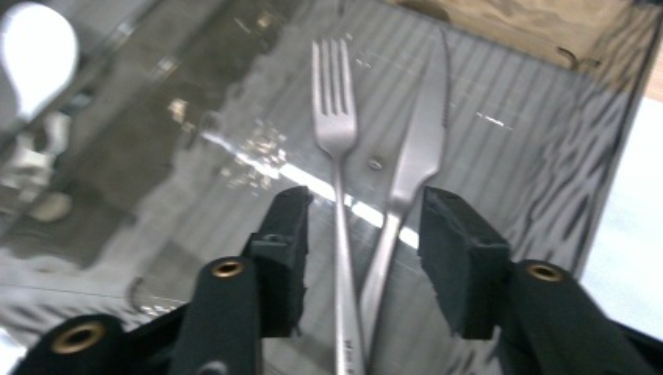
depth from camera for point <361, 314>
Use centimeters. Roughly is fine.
I'd estimate 16 centimeters.
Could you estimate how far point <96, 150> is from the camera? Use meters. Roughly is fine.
Around 0.15 meters.
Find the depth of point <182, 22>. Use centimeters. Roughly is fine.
I'd say 15 centimeters.
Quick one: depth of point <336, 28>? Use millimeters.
229 millimeters, roughly.
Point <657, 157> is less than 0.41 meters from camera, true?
Yes
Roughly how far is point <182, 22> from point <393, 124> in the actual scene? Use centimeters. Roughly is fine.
Roughly 12 centimeters.
